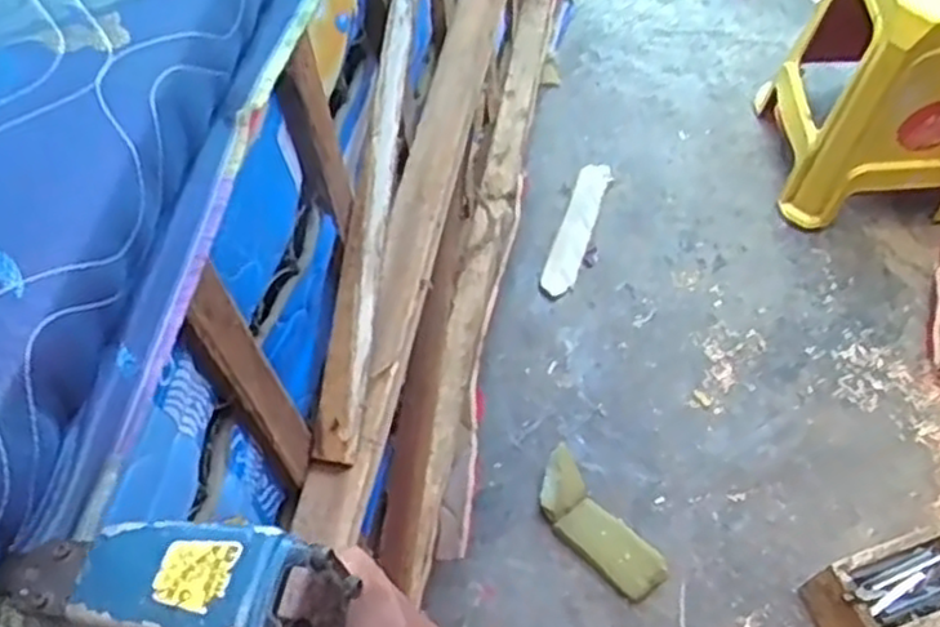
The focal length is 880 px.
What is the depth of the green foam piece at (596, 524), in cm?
151.1
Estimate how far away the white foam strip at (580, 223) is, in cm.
177.8
